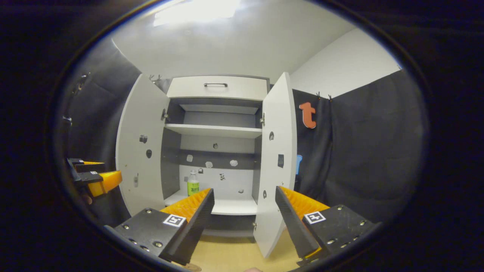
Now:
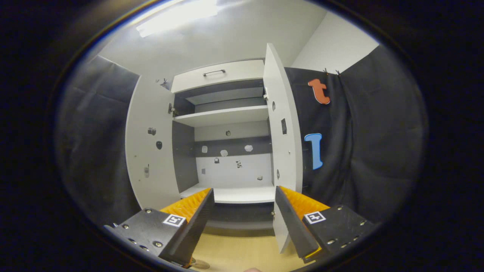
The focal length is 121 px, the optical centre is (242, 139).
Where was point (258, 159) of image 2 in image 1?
[241, 174]
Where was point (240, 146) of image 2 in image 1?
[226, 159]
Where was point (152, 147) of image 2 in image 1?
[143, 155]
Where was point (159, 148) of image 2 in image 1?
[149, 156]
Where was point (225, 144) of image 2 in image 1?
[211, 156]
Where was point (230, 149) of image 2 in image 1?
[215, 162]
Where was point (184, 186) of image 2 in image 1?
[167, 193]
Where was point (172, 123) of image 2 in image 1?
[163, 130]
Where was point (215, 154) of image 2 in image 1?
[199, 164]
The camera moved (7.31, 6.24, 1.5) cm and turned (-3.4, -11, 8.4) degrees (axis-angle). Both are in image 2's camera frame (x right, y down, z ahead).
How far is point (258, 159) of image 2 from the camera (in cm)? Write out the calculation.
Match in image 1: (241, 174)
Lens distortion: too large to triangulate
Depth by eye ≈ 77.3 cm
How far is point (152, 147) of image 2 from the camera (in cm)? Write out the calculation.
Match in image 1: (143, 155)
Lens distortion: too large to triangulate
Depth by eye ≈ 39.0 cm
